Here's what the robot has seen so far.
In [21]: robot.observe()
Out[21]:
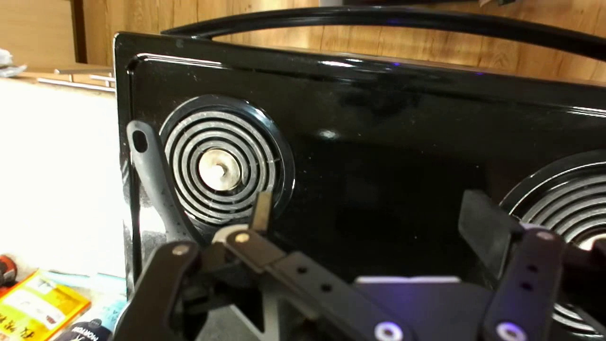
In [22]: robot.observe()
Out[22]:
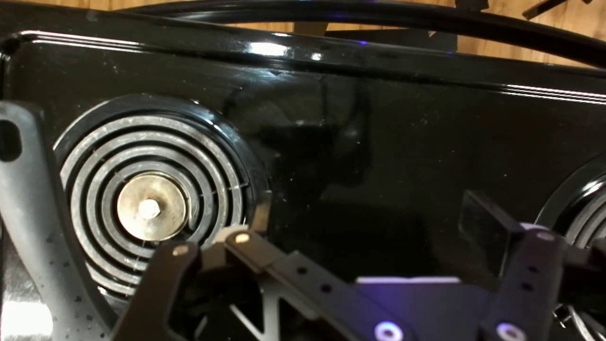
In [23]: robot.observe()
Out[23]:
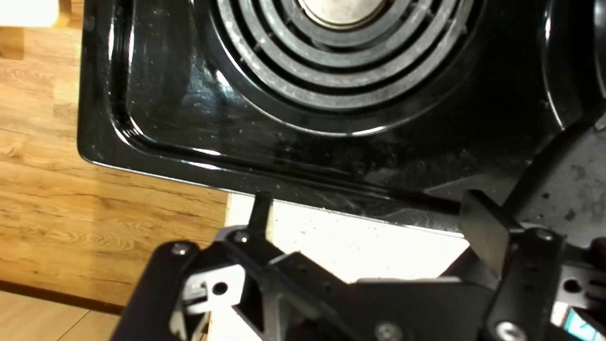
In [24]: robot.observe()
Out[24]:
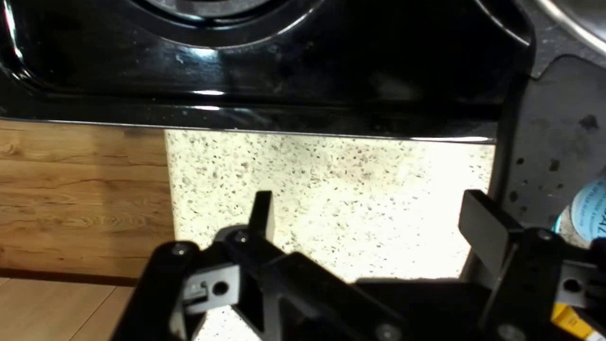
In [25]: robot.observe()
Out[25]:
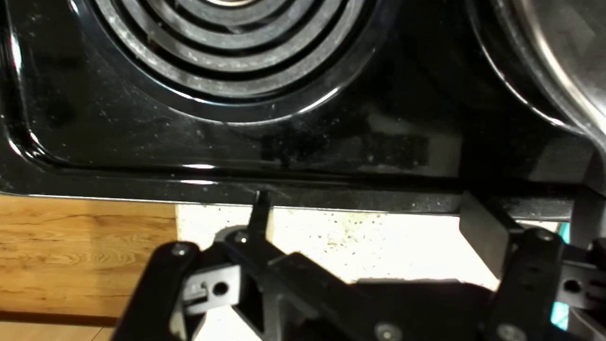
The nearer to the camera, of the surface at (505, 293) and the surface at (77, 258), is the surface at (505, 293).
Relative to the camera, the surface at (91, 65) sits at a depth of twenty centimetres.
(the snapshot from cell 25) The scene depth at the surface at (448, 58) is nineteen centimetres.
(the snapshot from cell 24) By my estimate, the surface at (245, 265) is ten centimetres from the camera.
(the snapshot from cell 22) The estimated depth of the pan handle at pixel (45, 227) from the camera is nineteen centimetres.
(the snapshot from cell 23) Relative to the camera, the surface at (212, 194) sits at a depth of one hundred twenty-one centimetres.
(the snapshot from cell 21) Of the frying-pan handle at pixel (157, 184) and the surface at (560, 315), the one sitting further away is the surface at (560, 315).
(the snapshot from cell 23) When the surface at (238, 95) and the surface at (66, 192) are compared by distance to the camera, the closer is the surface at (238, 95).
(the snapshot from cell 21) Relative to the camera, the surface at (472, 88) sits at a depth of thirty-six centimetres.
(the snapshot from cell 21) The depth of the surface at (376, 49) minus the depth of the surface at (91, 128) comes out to seventy-one centimetres.
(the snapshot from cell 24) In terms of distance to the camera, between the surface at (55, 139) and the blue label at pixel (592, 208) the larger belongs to the surface at (55, 139).
